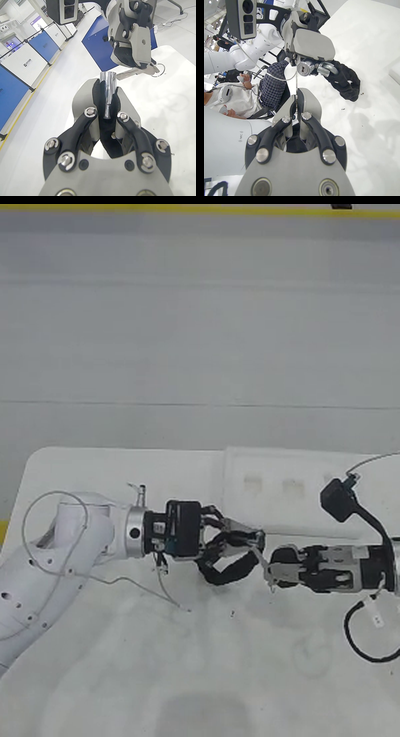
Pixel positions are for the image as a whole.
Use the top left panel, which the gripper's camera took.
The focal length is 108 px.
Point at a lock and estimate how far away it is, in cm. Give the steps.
Position in the image: (109, 90)
Edge pixels: (108, 71), (108, 118)
Apparent size = 118 − 71 = 47 px
Real size ≈ 5.0 cm
Distance = focal length × real size / apparent size = 108 × 5.0 / 47 = 11.5 cm
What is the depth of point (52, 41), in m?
4.855
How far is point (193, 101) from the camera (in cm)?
32.5
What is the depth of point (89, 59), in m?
2.671
